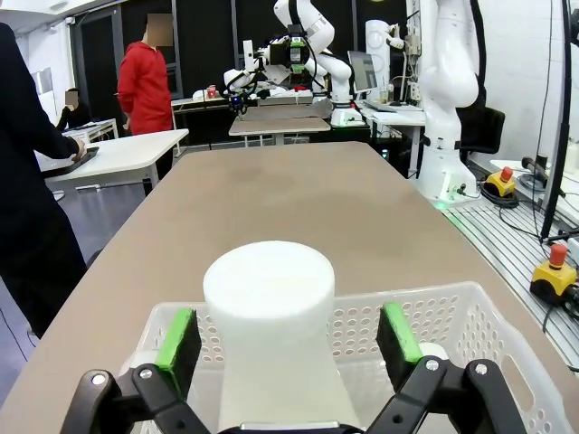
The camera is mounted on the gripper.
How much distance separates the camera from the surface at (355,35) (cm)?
431.3
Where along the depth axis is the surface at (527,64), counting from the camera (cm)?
219.1
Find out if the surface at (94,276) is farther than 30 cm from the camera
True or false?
True
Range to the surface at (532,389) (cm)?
16.5
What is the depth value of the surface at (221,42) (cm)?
415.1
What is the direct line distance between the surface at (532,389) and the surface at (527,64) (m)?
3.293
